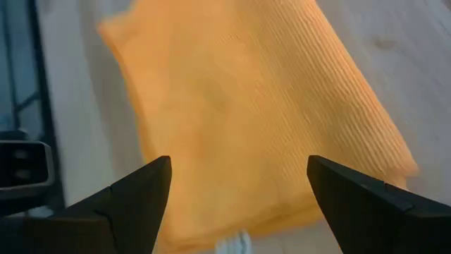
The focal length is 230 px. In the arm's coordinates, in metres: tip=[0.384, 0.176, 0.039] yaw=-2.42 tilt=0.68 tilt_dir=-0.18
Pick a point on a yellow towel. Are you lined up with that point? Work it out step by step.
Yellow towel: at (252, 96)
Where the gripper would land if lowered vertically: (266, 166)
Offset right in the image ≈ -0.008 m
Offset up in the image ≈ 0.044 m
Image right, in the arm's axes = (cos(yaw), sin(yaw)) = (cos(-2.42), sin(-2.42)) = (-0.751, -0.661)
Image up, in the arm's axes = (-sin(yaw), cos(yaw)) = (0.661, -0.751)
Move = offset right × image right + offset up × image up = -0.008 × (-0.751, -0.661) + 0.044 × (0.661, -0.751) = (0.035, -0.028) m
Goal = tip + move = (0.384, 0.176) + (0.035, -0.028) = (0.419, 0.148) m
Distance to move = √(0.035² + (-0.028)²) = 0.045 m
Lined up (within 0.02 m)? 0.045 ≥ 0.02, so no
